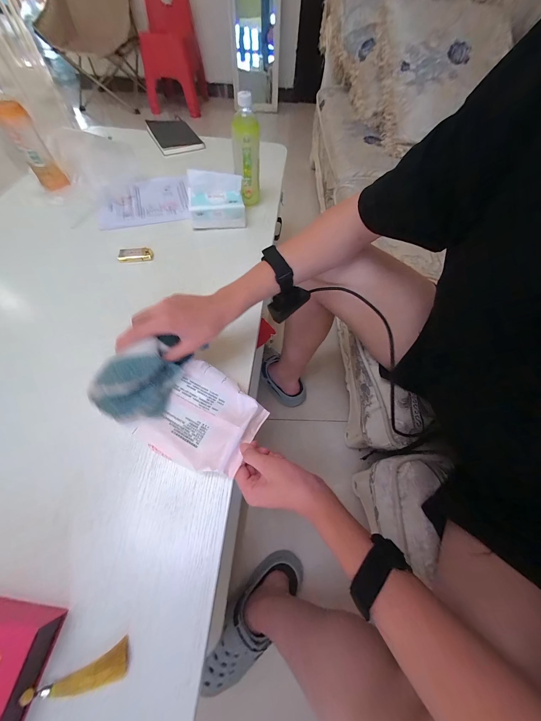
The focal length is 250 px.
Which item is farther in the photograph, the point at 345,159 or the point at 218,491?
the point at 345,159

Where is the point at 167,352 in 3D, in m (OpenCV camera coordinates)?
(-0.144, -0.011, 0.344)

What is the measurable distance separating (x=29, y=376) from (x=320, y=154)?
137.3 cm

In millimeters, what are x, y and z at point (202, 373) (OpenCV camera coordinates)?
(-107, 20, 386)

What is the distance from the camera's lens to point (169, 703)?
0.253m

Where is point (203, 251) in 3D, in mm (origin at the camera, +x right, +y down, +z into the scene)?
(-177, -287, 647)

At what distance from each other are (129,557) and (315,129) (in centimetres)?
193.5

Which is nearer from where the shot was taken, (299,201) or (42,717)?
(42,717)

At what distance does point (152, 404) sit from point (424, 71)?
1407mm

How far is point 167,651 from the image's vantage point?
27.2 cm

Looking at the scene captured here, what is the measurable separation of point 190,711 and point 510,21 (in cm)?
187.5

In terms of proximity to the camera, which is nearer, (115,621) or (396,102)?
(115,621)

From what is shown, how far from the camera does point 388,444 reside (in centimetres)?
46.7

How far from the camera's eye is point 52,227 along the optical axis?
0.620 meters

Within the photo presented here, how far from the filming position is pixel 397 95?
906 millimetres

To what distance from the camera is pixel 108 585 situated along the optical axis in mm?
299

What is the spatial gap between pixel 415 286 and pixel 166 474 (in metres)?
0.495

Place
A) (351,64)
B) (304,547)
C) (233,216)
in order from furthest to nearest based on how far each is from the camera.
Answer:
(351,64)
(304,547)
(233,216)

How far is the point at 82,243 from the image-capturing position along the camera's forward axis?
58.4 cm

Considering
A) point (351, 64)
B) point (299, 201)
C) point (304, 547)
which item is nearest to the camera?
point (304, 547)

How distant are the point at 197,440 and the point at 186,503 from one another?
8.8 centimetres

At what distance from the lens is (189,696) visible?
25.8cm

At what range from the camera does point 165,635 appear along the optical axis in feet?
0.917
